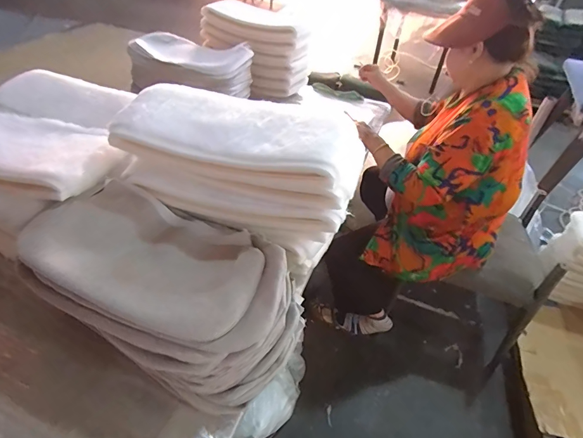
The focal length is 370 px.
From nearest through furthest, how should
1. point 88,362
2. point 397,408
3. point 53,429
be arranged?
point 53,429 < point 88,362 < point 397,408

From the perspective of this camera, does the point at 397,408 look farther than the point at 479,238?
Yes

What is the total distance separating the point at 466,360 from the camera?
5.014 ft

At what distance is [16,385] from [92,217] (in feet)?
1.034

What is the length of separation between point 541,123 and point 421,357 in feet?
5.750

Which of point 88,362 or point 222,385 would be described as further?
point 88,362

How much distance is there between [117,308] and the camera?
537 mm

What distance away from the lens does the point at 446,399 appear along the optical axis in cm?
141.3

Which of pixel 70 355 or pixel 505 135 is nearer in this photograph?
pixel 70 355

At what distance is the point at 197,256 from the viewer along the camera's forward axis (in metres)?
0.692

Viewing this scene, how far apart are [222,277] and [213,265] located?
0.044 metres

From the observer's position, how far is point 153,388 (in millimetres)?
623

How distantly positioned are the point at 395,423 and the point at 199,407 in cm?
99.2

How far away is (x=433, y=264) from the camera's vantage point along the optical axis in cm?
122.9

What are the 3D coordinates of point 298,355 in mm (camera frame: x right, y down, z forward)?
(22, 498, 1338)

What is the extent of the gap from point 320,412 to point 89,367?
95.2 centimetres

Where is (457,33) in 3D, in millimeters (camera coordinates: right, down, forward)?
(445, -500, 1022)

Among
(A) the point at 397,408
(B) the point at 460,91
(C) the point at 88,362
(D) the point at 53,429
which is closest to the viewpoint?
(D) the point at 53,429

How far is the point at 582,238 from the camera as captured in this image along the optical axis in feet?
4.867

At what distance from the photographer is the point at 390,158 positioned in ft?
3.791

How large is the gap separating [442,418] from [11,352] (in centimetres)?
136.8

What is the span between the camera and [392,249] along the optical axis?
4.164ft

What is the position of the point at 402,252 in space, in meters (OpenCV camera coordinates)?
(0.372, 0.113, 1.260)
